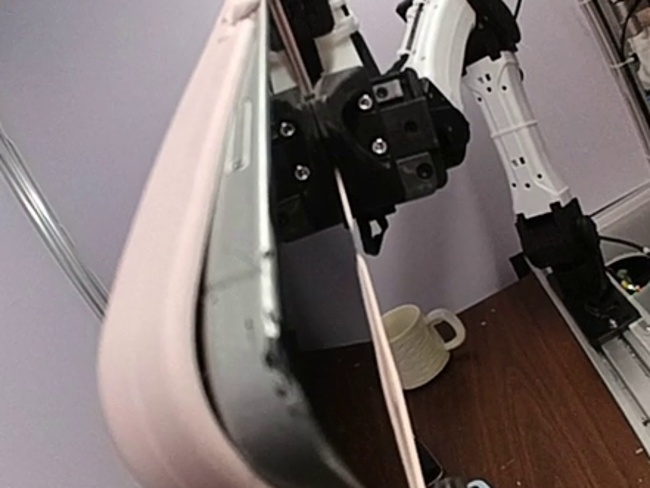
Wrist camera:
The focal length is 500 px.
Relative to the camera, point (627, 336) sits at a depth of 47.9 centimetres.
Of point (43, 277) and point (389, 89), the one nearer the lens is point (389, 89).
The range from the camera to point (515, 432) is 47.6 centimetres.
distance from point (568, 404) to point (43, 277) is roughly 87.9 centimetres
